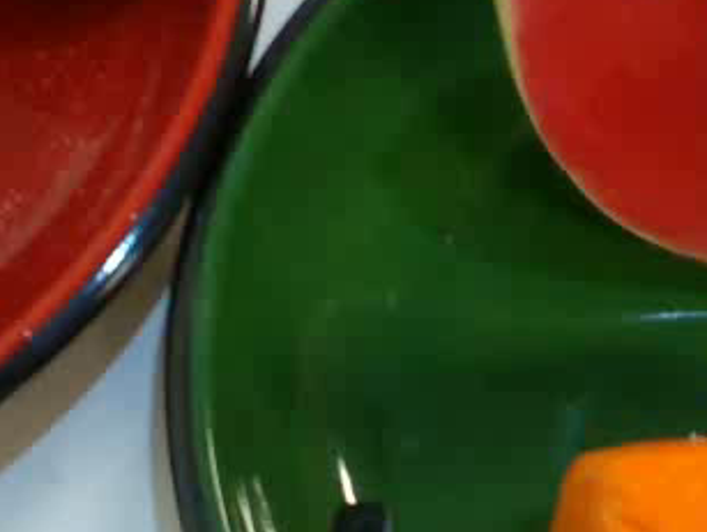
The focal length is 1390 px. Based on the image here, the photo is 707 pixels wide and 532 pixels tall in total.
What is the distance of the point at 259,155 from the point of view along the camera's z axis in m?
0.239

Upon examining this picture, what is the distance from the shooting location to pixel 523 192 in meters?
0.264

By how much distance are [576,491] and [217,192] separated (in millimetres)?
78

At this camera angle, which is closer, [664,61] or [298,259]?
[664,61]

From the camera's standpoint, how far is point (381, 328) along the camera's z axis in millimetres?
252

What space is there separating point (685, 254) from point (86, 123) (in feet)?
0.380

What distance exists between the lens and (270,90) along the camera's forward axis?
242mm

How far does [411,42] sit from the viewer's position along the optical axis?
10.16 inches

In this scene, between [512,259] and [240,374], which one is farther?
[512,259]

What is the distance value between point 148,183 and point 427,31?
6.2 centimetres

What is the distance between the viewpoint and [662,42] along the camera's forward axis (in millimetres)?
209

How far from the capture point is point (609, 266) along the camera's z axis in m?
0.260

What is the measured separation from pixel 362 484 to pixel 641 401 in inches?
2.09

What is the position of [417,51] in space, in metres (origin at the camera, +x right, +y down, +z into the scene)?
(0.012, -0.040, 0.259)

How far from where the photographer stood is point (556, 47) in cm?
21.0

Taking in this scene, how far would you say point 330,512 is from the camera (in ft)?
0.772

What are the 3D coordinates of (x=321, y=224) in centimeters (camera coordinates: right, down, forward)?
(-0.6, -0.7, 25.0)

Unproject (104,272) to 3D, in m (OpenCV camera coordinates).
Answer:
(-0.040, 0.001, 0.228)

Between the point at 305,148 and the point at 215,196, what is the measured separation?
0.021 m

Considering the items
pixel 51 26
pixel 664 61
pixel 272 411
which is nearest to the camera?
pixel 664 61

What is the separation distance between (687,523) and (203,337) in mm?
83

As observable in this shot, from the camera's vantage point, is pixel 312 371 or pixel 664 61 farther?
pixel 312 371

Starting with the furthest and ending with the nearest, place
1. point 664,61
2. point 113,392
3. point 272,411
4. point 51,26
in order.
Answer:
point 51,26 > point 113,392 > point 272,411 > point 664,61
